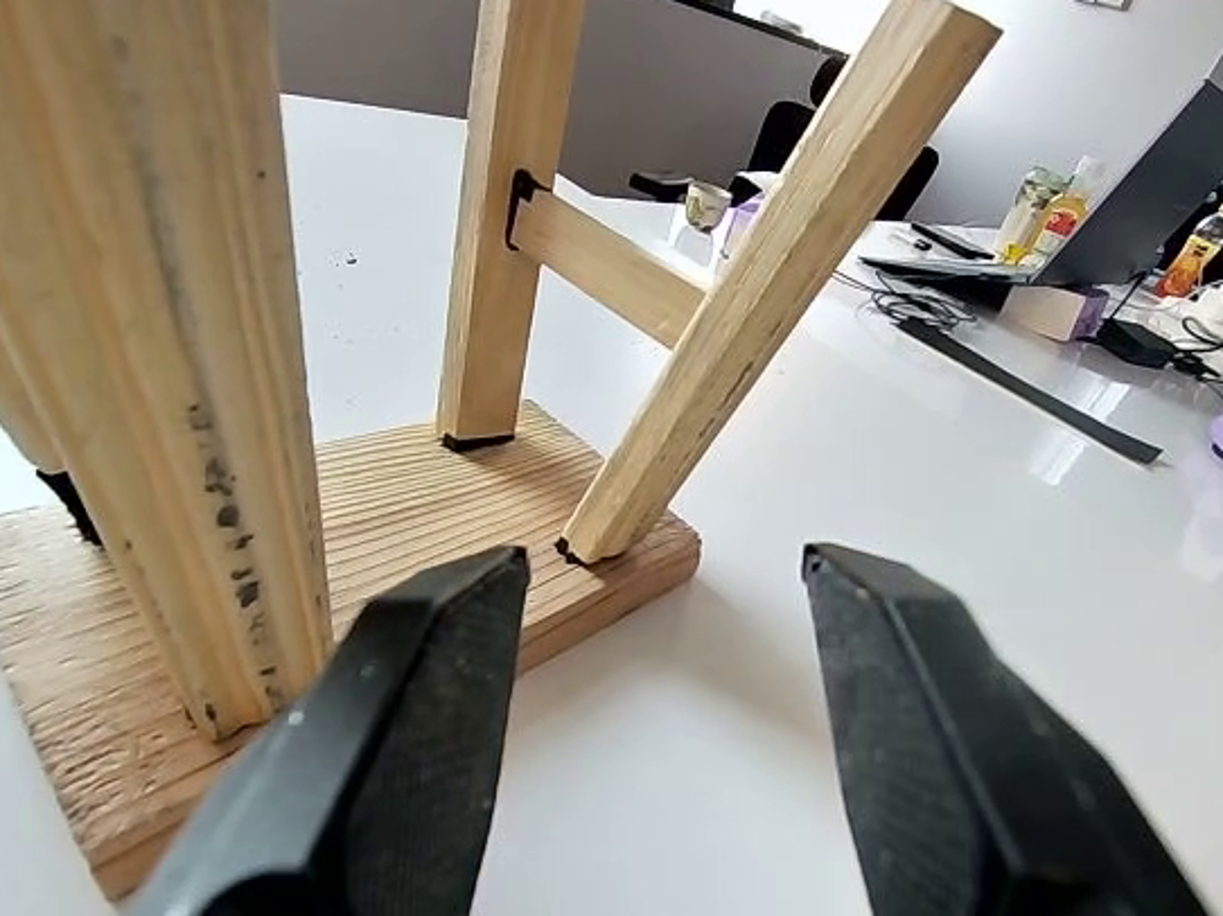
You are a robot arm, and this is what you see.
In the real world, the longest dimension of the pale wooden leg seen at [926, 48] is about 7 inches.
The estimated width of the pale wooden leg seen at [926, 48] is 1 inch.
